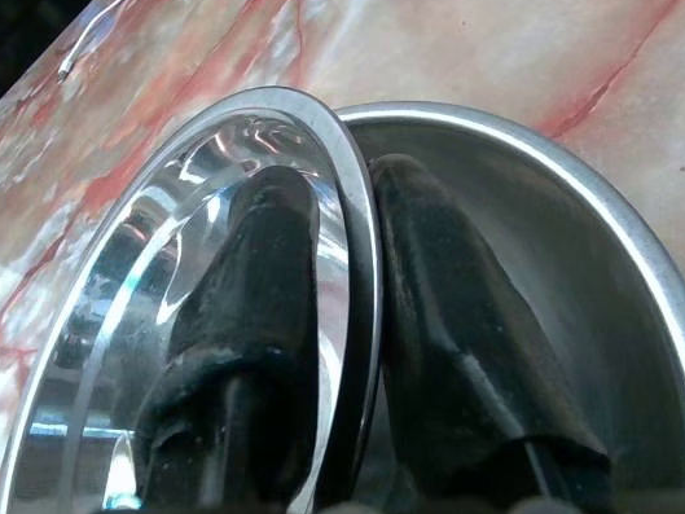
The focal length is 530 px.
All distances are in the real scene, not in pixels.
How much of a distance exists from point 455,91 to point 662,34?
61 millimetres

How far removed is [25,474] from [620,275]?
0.615 feet

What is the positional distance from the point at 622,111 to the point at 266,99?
95 mm

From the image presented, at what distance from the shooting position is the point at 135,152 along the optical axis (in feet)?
1.094

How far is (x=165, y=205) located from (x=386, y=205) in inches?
4.40

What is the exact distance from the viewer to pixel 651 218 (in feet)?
0.399

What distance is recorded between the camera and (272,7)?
329 mm

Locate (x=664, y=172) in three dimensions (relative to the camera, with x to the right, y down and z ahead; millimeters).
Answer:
(77, -20, 126)

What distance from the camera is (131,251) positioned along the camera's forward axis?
0.179 meters

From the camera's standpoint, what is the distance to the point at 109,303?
0.599ft

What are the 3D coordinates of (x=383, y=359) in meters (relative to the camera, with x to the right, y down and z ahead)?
(0.005, 0.013, 0.069)

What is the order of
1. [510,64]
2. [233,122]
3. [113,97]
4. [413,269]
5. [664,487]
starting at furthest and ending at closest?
[113,97] → [510,64] → [233,122] → [664,487] → [413,269]

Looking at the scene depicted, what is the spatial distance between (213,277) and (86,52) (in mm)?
626

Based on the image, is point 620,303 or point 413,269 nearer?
point 413,269

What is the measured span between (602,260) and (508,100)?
79 millimetres

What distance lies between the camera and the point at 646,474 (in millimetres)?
92

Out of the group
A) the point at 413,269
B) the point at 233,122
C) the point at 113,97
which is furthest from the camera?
the point at 113,97

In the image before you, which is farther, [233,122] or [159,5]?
[159,5]

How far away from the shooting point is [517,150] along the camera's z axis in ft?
0.432

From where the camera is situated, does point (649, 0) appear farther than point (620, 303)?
Yes

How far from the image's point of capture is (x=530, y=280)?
0.119 metres

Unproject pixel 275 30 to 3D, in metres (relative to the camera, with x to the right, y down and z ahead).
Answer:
(-0.040, -0.133, 0.304)

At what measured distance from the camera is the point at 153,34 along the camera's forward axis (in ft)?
1.505
